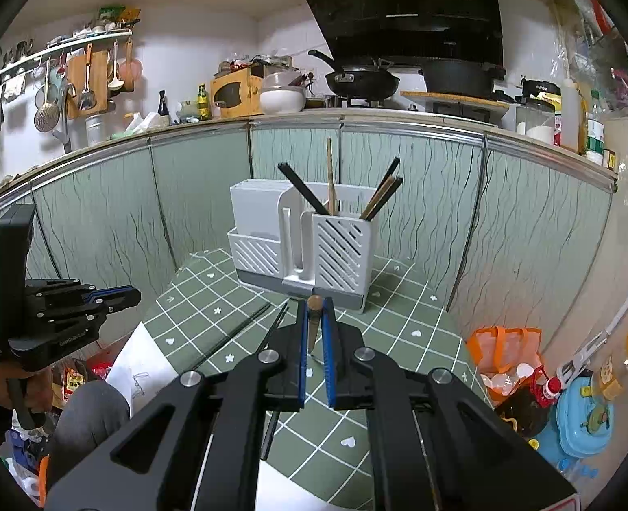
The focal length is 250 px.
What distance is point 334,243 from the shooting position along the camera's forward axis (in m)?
0.342

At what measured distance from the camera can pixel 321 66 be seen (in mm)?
1165

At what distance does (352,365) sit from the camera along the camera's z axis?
79 millimetres

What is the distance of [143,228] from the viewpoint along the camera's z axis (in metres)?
0.721

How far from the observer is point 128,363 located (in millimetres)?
275

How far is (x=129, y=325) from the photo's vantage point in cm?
74.8

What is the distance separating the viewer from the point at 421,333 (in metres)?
0.349

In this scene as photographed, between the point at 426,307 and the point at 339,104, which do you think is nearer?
the point at 426,307

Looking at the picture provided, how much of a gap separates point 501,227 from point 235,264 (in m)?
0.657

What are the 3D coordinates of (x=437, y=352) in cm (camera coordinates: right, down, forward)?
(17.8, 14.1, 31.0)

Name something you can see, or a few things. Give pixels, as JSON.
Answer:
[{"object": "brown wooden chopstick", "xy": [313, 321]}]

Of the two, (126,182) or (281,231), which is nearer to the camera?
(281,231)

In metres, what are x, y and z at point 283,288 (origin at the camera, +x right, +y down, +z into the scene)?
(-0.051, 0.057, 0.422)

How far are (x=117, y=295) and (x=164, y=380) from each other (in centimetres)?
16.2

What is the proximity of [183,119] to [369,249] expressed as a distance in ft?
4.402

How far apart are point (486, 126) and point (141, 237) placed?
1.110 m

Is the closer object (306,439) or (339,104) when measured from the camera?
(306,439)

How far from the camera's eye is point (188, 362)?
0.300 meters
